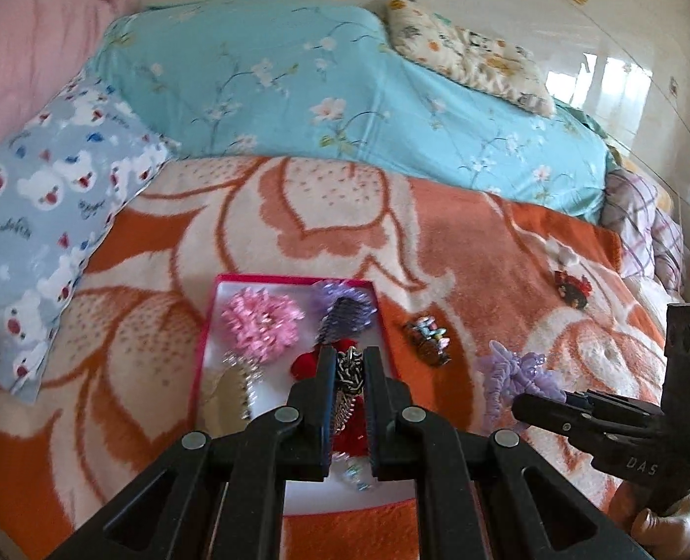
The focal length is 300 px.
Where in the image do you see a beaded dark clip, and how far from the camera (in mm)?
(429, 341), 387 mm

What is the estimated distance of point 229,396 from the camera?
247mm

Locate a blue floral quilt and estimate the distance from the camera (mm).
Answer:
(313, 77), 469 mm

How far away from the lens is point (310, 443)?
7.3 cm

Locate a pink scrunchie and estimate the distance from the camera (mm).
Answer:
[261, 321], 328 mm

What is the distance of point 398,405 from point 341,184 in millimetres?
523

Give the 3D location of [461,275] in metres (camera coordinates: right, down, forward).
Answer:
(0.202, -0.008, 0.504)

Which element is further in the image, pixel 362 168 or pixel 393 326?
pixel 362 168

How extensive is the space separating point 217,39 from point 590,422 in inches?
27.92

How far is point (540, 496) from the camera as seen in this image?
4.6 centimetres

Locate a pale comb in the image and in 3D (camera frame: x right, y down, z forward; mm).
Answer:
(229, 397), at (-104, 106, 246)

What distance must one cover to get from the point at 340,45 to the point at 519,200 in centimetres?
57.4

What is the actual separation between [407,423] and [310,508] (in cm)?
21.9

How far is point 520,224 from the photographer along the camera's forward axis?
63.5 centimetres

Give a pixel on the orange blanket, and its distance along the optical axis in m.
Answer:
(461, 229), 0.578 m

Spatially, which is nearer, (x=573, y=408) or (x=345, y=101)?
(x=573, y=408)

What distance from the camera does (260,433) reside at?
0.235ft

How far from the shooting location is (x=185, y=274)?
0.392 metres

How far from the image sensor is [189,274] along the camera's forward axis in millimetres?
394

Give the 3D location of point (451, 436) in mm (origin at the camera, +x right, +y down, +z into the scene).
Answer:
(28, 42, 70)

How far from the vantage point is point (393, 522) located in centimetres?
21.5

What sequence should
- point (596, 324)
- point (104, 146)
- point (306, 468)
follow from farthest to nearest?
1. point (596, 324)
2. point (104, 146)
3. point (306, 468)

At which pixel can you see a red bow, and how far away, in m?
[306, 365], 0.302 m
